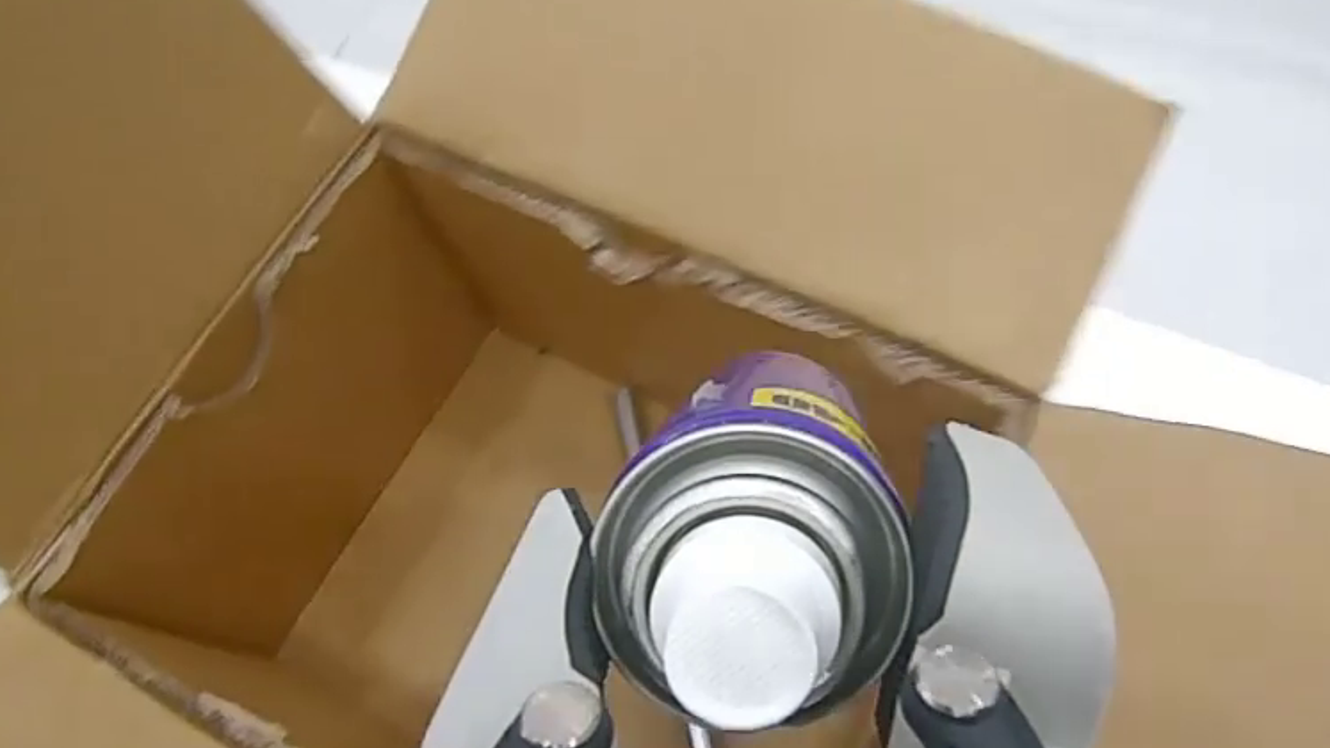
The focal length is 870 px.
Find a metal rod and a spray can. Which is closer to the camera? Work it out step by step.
Metal rod: pixel (624, 403), depth ~ 47.7 cm
Spray can: pixel (759, 476), depth ~ 10.7 cm
Depths: 10.7 < 47.7
Closer: spray can
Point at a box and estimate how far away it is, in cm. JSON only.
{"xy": [244, 364], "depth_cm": 36.0}
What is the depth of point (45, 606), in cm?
30.9
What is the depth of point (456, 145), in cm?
35.7
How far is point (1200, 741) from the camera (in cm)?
23.5
